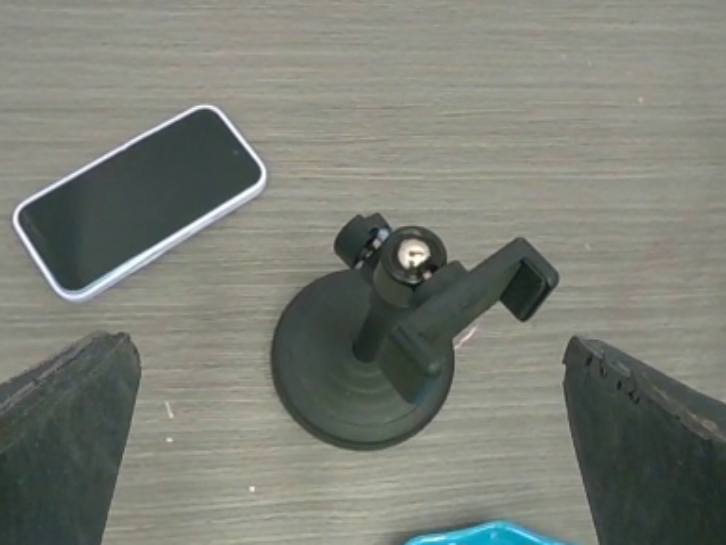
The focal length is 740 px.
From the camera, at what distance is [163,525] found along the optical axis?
0.414m

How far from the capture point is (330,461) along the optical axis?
0.437 metres

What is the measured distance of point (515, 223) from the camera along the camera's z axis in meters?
0.507

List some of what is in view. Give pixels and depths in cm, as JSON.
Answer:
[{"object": "black phone stand", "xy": [393, 342], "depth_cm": 27.0}]

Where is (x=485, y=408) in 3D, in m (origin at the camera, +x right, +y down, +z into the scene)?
(0.076, 0.084, 0.459)

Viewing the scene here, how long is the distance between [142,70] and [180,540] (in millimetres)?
312

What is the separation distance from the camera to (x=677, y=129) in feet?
1.811

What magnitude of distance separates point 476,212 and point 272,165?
0.142 metres

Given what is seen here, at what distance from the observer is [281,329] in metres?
0.450

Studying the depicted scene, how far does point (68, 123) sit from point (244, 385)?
0.704ft

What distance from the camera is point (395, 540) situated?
16.77 inches

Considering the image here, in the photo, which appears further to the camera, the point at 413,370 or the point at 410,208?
the point at 410,208

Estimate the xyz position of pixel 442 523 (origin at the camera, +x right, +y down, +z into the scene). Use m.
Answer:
(0.046, 0.146, 0.433)

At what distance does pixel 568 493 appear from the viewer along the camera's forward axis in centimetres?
44.7

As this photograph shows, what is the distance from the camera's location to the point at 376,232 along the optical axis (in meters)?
0.312

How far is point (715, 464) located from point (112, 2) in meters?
0.543

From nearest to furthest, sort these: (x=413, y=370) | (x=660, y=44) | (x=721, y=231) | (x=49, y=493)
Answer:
(x=49, y=493) < (x=413, y=370) < (x=721, y=231) < (x=660, y=44)

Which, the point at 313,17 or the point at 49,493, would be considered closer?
the point at 49,493
